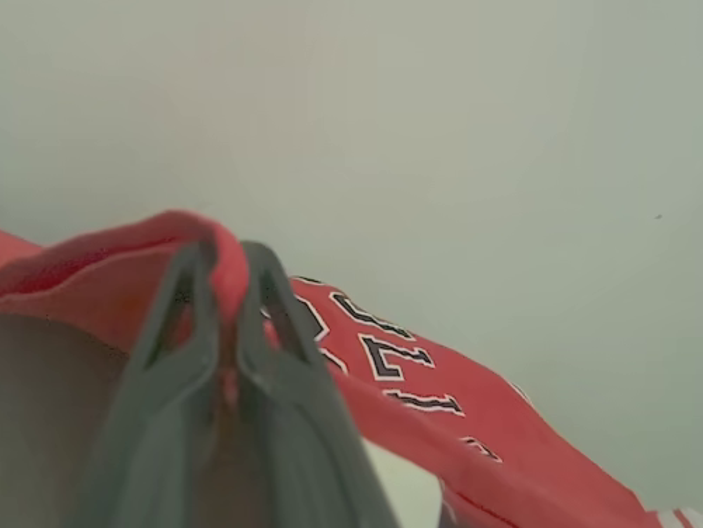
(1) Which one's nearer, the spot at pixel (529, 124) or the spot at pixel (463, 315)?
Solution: the spot at pixel (529, 124)
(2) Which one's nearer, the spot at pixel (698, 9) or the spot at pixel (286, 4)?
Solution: the spot at pixel (286, 4)
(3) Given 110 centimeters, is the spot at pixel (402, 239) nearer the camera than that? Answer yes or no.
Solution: yes
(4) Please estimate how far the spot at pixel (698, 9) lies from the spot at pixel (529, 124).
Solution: 14.8 centimeters
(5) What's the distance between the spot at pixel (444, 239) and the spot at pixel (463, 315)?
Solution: 9.7 centimeters
